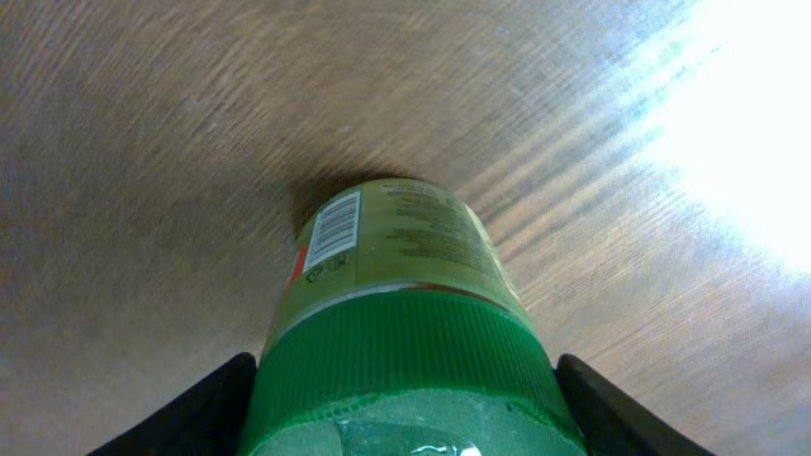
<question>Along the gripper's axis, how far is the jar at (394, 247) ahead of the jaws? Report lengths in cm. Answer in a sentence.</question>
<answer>Measured along the approach axis, the fingertips are short of the jar at (394, 247) by 1.0 centimeters.</answer>
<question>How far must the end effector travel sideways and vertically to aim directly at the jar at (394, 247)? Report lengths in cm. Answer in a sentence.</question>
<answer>Pointing the fingers straight at the jar at (394, 247) calls for a shift of 0.1 centimeters to the left and 2.9 centimeters up.</answer>
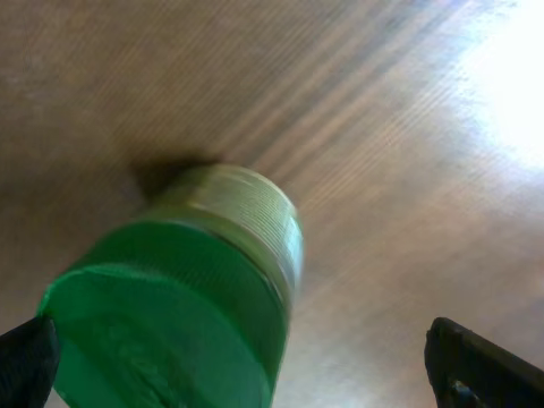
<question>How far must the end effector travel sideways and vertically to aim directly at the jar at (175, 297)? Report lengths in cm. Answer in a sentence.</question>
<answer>Pointing the fingers straight at the jar at (175, 297) calls for a shift of 1.5 centimeters to the left and 1.3 centimeters up.</answer>
